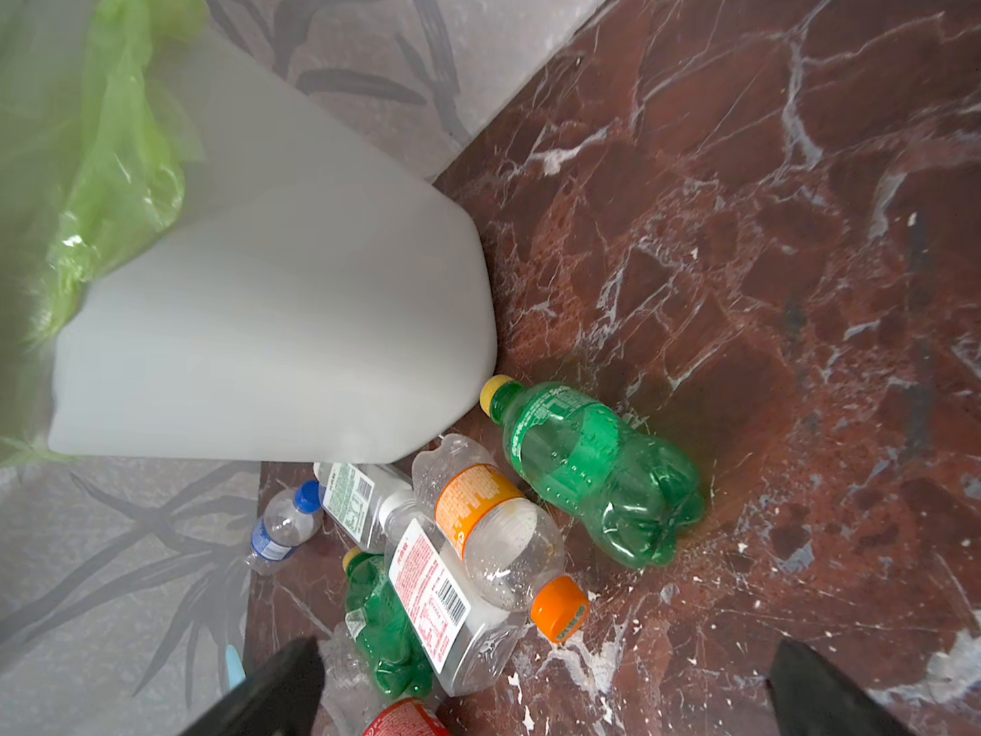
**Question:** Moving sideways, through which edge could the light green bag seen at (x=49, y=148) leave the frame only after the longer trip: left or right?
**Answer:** right

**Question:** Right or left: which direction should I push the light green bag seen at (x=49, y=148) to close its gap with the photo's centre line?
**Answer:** right

